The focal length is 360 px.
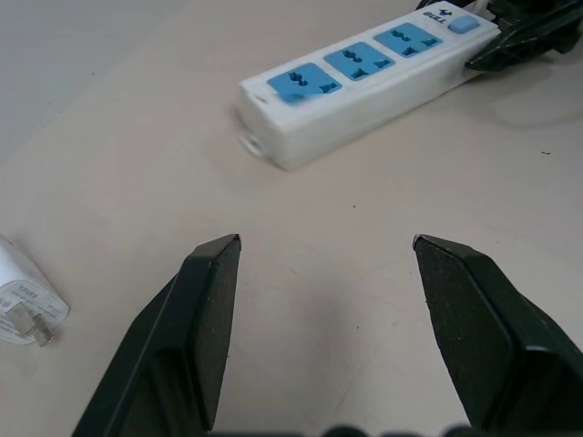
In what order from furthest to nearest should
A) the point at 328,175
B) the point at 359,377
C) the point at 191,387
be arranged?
the point at 328,175
the point at 359,377
the point at 191,387

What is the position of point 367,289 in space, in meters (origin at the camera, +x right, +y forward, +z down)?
(0.034, 0.163, 0.031)

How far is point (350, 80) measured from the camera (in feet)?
0.662

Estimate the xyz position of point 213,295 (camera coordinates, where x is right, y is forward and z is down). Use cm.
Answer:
(-1.6, 7.2, 1.5)

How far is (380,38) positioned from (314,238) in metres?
0.139

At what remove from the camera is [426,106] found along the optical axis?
0.231 metres

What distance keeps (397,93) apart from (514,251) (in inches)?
4.22

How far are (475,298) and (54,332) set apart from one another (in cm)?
17.3

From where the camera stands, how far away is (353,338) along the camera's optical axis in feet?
0.494

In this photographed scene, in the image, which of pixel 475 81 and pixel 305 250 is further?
pixel 475 81

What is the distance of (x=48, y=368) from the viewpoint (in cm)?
14.9

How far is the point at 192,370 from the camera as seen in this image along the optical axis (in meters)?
0.062

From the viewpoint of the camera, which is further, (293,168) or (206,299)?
(293,168)

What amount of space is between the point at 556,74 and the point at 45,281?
1.073 feet

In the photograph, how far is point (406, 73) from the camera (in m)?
0.203

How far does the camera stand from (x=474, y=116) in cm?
22.3

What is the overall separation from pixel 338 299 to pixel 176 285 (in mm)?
103

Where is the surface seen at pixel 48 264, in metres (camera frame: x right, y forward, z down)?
(-0.120, 0.175, 0.022)

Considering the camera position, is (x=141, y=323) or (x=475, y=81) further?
(x=475, y=81)

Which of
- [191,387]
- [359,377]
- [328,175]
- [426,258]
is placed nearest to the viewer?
[191,387]

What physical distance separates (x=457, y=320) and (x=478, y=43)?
204mm

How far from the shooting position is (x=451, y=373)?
8.1cm

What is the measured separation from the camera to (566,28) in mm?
223
